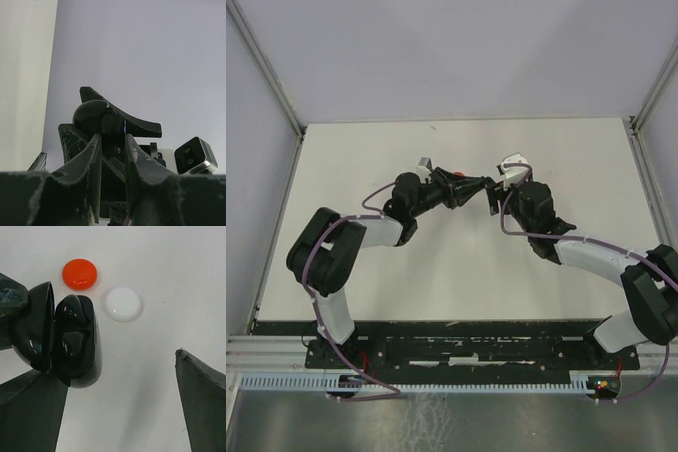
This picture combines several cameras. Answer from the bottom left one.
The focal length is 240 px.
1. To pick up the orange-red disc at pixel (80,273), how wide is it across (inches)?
roughly 1.9 inches
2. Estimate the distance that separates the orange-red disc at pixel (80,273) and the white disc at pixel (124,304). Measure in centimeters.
About 7.7 centimeters apart.
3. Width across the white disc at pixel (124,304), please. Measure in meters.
Something like 0.051 meters.
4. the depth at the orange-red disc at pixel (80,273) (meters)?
Estimated at 0.336 meters.
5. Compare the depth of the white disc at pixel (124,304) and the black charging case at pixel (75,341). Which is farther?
Looks like the white disc.
